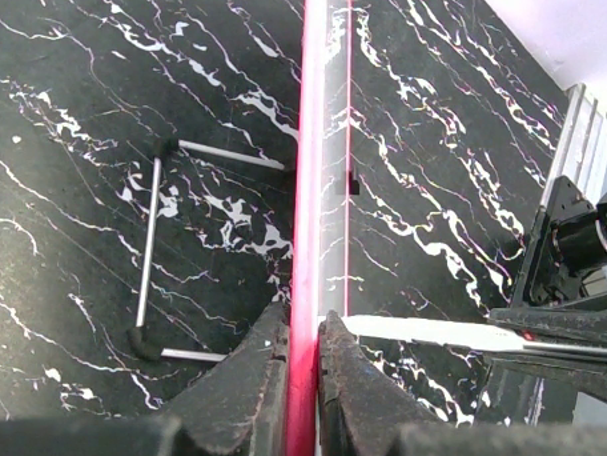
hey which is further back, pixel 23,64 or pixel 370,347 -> pixel 370,347
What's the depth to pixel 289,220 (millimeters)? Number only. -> 455
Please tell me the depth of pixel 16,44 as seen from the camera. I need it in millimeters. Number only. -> 379
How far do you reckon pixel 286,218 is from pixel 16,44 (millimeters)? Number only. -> 220
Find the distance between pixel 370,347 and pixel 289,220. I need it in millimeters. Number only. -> 121
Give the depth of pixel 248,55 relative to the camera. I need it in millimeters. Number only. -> 486
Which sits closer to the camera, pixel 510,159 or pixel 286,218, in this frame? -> pixel 286,218
